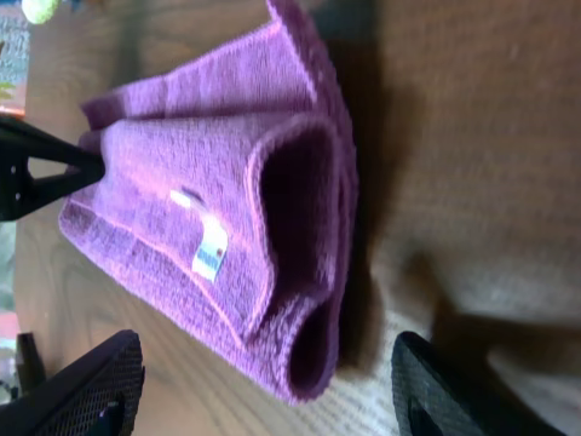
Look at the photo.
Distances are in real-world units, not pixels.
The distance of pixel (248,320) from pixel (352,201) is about 44 millimetres.
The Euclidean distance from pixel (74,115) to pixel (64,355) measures 269 millimetres.
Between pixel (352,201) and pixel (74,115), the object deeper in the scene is pixel (74,115).
